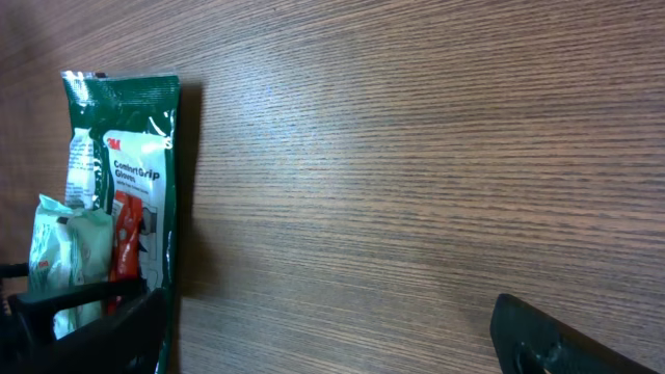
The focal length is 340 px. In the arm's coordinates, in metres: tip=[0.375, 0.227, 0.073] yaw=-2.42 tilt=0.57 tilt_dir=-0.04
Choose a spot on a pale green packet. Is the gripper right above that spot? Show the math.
Pale green packet: at (73, 233)
Spot straight below the gripper: (398, 248)
Error right in the picture: about -0.203 m
Error up in the picture: about -0.002 m
Picture right, in the arm's axes = (cos(yaw), sin(yaw)) = (cos(-2.42), sin(-2.42)) = (-0.751, -0.661)
Picture up, in the arm's axes = (-sin(yaw), cos(yaw)) = (0.661, -0.751)
Move = error right * picture right + error up * picture up = -0.203 * (-0.751, -0.661) + (-0.002) * (0.661, -0.751) = (0.151, 0.136) m
Goal = tip + move = (0.375, 0.227) + (0.151, 0.136) = (0.526, 0.363) m
Distance to move = sqrt(0.151^2 + 0.136^2) = 0.203 m
Lined up (within 0.02 m)? 0.203 >= 0.02, so no
